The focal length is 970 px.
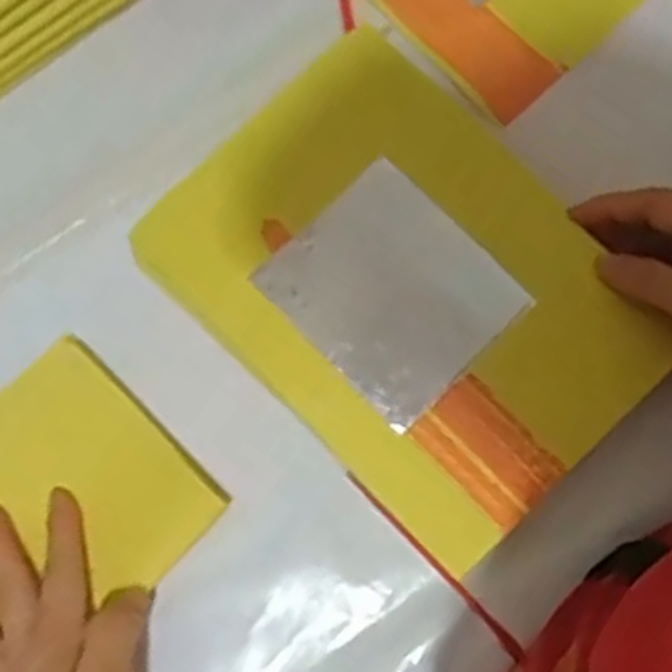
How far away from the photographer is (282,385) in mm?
457

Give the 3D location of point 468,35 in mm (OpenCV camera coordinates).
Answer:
(70, -160, 519)

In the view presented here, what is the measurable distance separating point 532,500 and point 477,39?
0.811 ft

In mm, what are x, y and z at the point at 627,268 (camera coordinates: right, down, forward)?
(135, -32, 443)

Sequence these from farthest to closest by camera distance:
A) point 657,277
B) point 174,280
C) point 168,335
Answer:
point 168,335, point 174,280, point 657,277

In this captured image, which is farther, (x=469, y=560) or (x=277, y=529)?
(x=277, y=529)

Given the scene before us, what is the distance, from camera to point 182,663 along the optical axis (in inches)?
18.05

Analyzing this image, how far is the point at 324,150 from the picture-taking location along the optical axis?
477 millimetres

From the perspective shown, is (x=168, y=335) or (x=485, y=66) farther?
(x=168, y=335)

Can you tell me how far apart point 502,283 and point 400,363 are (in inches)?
2.43

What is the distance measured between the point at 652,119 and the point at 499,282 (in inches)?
5.02

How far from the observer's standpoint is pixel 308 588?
1.543 ft

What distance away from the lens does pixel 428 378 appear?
448 mm

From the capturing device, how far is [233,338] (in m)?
0.463

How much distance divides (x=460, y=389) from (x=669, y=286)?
105 mm

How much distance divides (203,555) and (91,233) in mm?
235

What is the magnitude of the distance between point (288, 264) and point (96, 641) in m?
0.186

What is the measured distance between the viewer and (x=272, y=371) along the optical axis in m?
0.457

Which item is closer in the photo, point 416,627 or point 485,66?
point 416,627

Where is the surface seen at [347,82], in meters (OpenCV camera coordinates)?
(0.006, -0.124, 0.479)

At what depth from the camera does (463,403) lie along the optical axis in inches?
17.51

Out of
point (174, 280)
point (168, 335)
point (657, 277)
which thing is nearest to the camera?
point (657, 277)

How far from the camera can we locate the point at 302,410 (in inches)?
17.91
